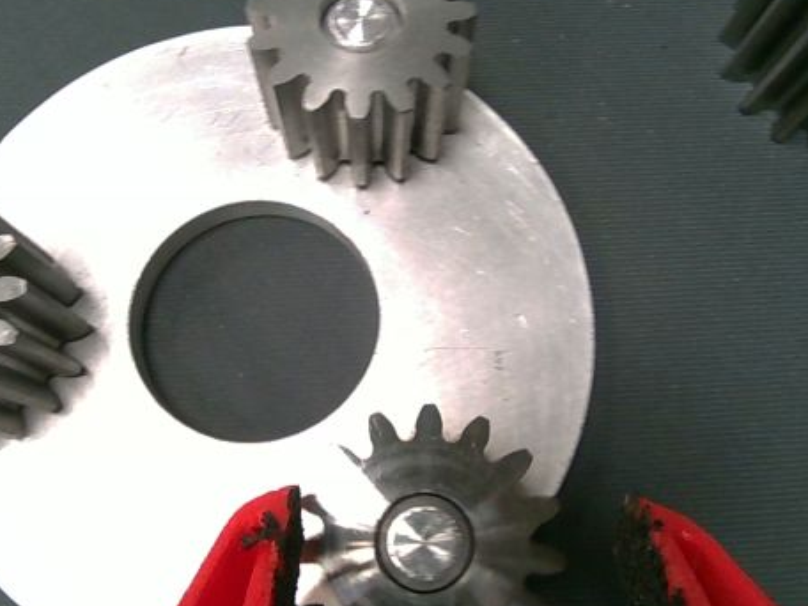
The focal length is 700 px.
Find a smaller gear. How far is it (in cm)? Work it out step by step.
Location: (429, 567)
Opposite edges: (323, 568), (546, 520)
Apparent size = sqrt((546 - 323)^2 + (568 - 520)^2) = 228 px
True size: about 3.3 cm
Distance = focal length * true size / apparent size = 700 * 3.3 / 228 = 10.1 cm
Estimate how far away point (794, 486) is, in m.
0.143
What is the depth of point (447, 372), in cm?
13.7
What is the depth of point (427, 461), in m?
0.102
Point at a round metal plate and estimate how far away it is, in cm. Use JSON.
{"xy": [91, 518], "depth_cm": 13.1}
